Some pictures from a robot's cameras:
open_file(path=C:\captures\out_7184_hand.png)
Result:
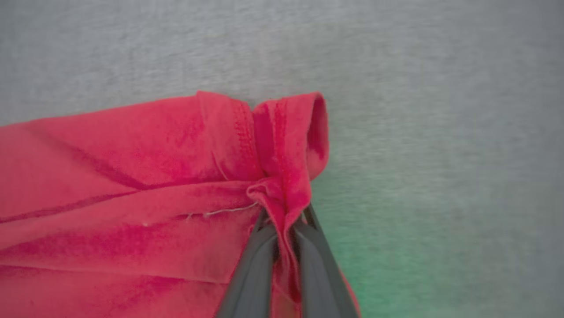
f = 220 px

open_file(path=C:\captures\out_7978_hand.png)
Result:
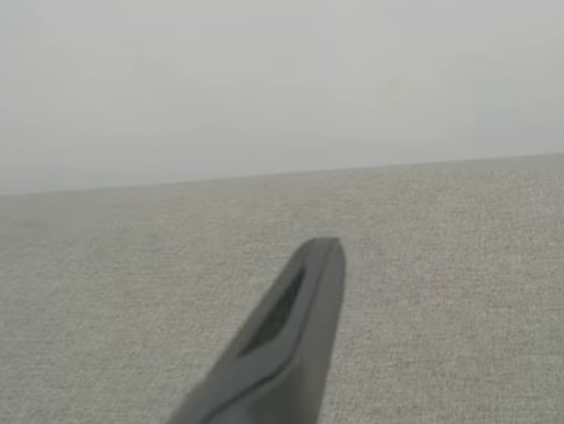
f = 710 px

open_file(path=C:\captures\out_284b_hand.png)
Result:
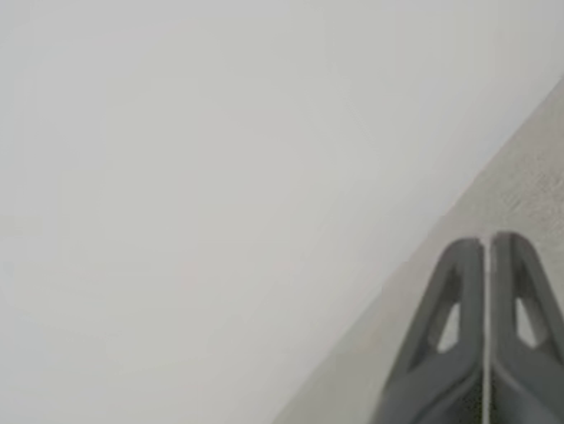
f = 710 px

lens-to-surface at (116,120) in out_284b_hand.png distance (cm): 59.8
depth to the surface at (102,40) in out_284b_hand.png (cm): 56.4
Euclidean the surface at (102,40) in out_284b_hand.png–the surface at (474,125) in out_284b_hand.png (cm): 28.9
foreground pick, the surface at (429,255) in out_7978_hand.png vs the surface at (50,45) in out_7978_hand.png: surface at (429,255) in out_7978_hand.png
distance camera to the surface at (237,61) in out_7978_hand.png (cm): 64.7
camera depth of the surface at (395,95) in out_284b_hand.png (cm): 55.7
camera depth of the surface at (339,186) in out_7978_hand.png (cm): 45.9
